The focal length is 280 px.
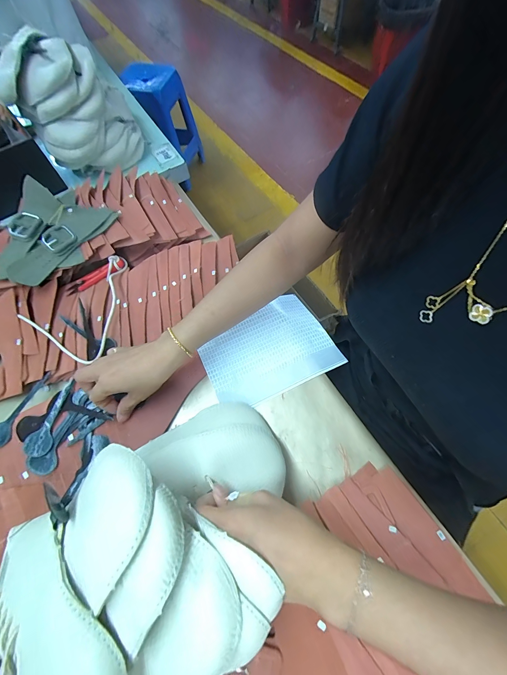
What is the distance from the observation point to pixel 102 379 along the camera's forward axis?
1.146 ft

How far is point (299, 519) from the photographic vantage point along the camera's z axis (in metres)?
0.242

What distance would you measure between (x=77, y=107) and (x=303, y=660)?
0.812 meters

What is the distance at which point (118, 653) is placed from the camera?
0.192m

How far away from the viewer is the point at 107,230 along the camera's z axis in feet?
1.547

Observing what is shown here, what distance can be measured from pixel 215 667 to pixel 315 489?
198 mm

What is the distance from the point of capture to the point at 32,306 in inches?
17.74

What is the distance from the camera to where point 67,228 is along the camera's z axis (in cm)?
45.7

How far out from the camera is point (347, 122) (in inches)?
77.45

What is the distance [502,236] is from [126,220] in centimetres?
49.9

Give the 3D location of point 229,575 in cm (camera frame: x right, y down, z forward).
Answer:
(-1.7, 17.4, 21.8)

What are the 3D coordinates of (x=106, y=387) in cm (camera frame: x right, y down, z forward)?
(-17.9, 5.9, 34.9)

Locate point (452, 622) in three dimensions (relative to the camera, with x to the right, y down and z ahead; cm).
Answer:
(13.2, 18.7, 19.9)

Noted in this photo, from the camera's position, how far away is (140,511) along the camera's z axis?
0.702 ft

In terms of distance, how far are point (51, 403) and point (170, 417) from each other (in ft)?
0.538

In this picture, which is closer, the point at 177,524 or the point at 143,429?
the point at 177,524

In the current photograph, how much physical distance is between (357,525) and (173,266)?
441 millimetres

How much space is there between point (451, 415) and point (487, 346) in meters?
0.059

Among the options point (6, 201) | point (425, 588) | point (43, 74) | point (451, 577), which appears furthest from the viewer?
point (6, 201)

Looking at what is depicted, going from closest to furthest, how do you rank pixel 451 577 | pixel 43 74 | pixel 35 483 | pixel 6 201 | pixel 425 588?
pixel 425 588, pixel 451 577, pixel 35 483, pixel 43 74, pixel 6 201

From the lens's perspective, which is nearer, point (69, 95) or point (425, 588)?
point (425, 588)

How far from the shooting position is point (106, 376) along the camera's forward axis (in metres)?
0.348

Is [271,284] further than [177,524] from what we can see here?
Yes
